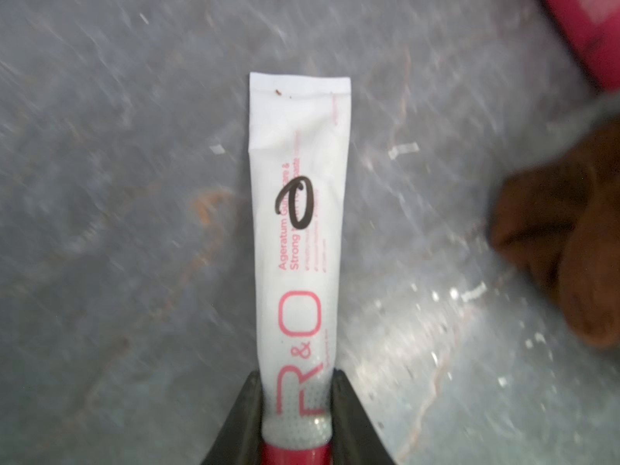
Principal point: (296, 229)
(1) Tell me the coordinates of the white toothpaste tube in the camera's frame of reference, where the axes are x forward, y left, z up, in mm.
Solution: (124, -3, 56)
